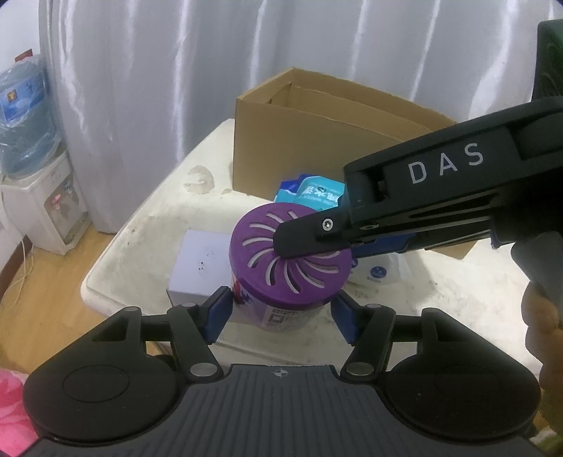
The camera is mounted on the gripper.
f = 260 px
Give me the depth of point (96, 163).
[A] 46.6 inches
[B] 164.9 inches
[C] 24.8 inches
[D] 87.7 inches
[C]
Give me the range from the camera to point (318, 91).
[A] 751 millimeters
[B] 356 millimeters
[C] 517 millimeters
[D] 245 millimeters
[B]
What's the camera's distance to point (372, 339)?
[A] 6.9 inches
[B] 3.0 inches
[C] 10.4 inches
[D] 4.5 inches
[B]
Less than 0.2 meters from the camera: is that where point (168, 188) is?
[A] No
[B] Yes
[A]
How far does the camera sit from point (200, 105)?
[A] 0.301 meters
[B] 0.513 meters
[B]
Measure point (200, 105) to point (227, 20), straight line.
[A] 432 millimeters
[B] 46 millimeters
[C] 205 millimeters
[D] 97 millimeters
[C]
